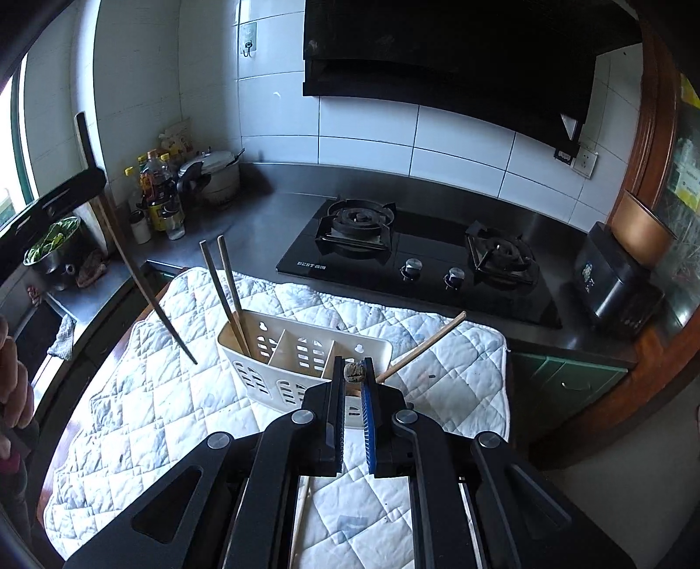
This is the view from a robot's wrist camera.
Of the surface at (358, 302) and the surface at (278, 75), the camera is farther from the surface at (278, 75).
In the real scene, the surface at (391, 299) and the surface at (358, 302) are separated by 3.4 inches, point to point.
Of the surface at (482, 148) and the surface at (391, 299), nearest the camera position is the surface at (391, 299).
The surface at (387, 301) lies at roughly 22.7 inches from the camera.
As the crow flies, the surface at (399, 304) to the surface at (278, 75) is 34.1 inches.
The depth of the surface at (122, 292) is 22.7 inches.
